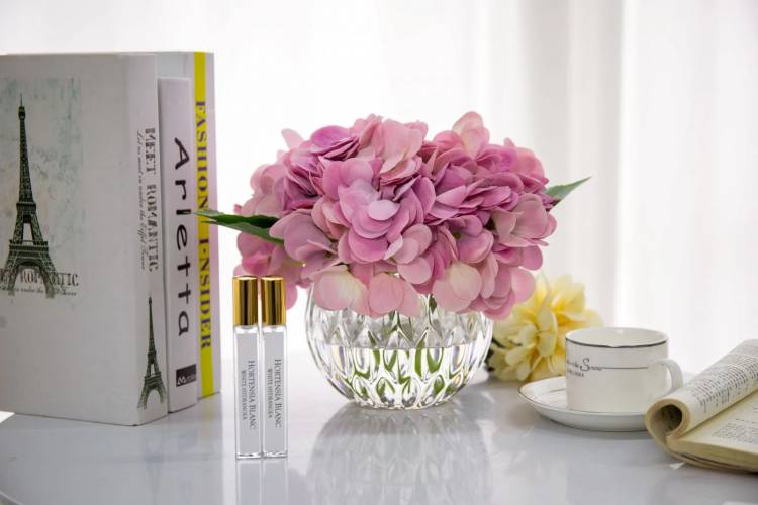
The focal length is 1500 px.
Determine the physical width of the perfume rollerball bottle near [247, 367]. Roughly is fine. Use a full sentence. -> The true width of the perfume rollerball bottle near [247, 367] is 2 centimeters.
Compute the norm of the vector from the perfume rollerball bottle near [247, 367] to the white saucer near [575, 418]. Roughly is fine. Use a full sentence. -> The Euclidean distance from the perfume rollerball bottle near [247, 367] to the white saucer near [575, 418] measures 26 centimeters.
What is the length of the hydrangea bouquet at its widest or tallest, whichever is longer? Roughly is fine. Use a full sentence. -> From one end to the other, the hydrangea bouquet is roughly 27 centimeters.
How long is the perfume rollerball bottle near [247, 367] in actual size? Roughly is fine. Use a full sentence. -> The maximum extent of the perfume rollerball bottle near [247, 367] is roughly 13 centimeters.
